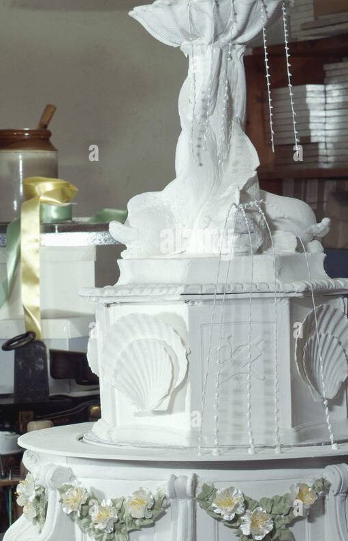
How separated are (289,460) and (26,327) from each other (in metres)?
1.51

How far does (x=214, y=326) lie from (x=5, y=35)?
2.92 meters

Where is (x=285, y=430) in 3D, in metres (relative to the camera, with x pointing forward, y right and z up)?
(1.73, 0.16, -0.23)

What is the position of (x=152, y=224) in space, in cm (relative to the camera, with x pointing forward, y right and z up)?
(184, -3, 7)

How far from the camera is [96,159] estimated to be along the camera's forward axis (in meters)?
4.56

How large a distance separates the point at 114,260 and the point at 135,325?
137 centimetres

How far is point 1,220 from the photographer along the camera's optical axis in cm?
359

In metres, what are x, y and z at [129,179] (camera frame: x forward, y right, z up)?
(4.66, -0.17, 0.35)

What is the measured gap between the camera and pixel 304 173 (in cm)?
409

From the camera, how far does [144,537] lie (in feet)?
5.51

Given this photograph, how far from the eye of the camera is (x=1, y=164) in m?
3.58

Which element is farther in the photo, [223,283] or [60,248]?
[60,248]

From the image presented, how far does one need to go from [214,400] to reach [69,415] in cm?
100

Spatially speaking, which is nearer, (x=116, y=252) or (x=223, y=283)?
(x=223, y=283)

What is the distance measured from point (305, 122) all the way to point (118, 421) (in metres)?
2.43

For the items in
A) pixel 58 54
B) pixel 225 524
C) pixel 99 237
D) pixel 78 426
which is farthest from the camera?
pixel 58 54

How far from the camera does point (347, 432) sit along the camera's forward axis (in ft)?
5.94

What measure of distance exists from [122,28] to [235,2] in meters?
2.87

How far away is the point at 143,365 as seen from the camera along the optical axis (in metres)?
1.76

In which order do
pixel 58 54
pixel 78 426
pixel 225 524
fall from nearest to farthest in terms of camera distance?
1. pixel 225 524
2. pixel 78 426
3. pixel 58 54

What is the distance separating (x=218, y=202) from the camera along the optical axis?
181 centimetres

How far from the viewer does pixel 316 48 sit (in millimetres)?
4095

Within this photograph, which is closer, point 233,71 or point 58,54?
point 233,71
